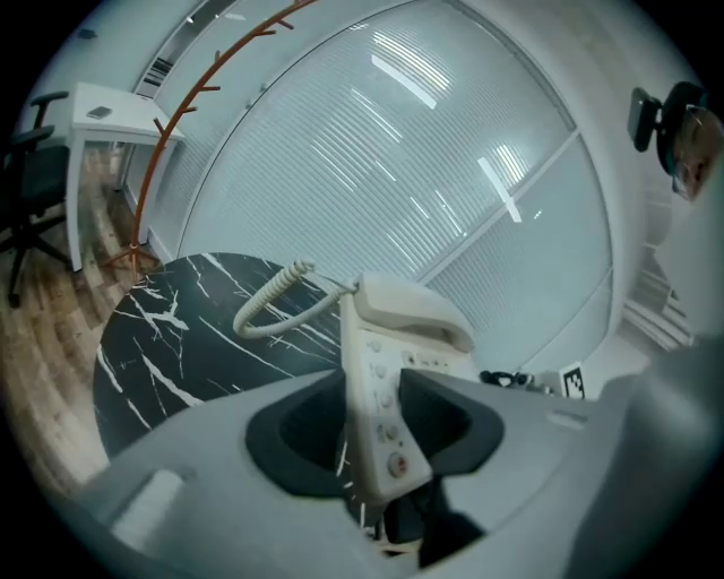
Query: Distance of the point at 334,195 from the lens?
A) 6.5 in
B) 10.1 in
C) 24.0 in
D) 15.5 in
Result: C
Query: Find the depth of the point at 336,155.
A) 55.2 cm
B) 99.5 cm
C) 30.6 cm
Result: A
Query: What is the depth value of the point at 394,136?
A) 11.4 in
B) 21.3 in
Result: B
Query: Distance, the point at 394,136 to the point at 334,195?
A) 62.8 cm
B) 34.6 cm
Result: B
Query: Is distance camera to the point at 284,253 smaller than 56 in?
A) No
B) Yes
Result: B
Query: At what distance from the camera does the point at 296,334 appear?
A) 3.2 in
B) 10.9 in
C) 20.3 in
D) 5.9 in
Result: C
